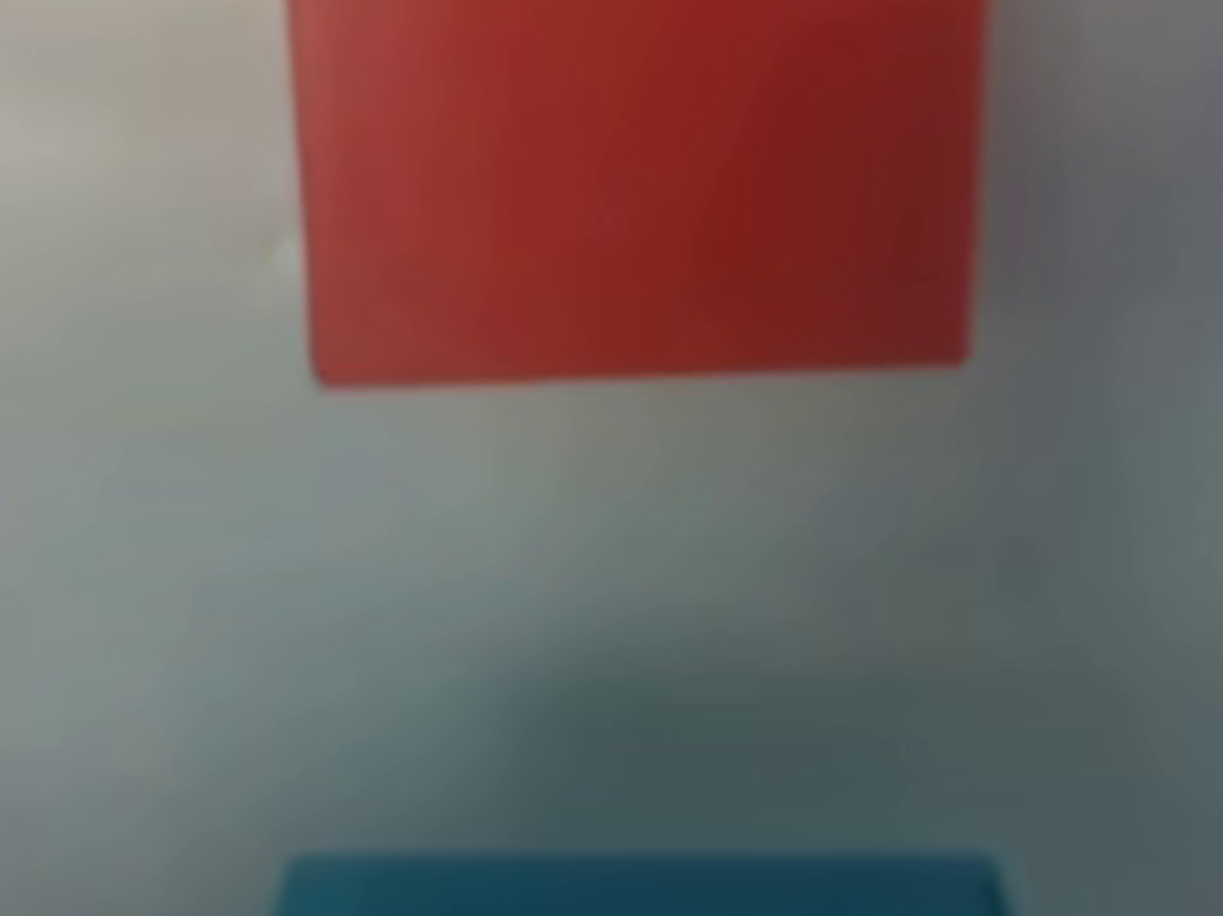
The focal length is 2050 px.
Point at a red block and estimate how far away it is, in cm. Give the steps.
Pixel: (645, 58)
Edge pixels: (298, 94), (978, 94)
Size in the image = 978 - 298 = 680 px
True size ≈ 4.1 cm
Distance from the camera = focal length × true size / size in the image = 2050 × 4.1 / 680 = 12.4 cm
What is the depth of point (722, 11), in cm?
12.3
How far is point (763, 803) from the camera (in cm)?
18.7
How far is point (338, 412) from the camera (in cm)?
17.5
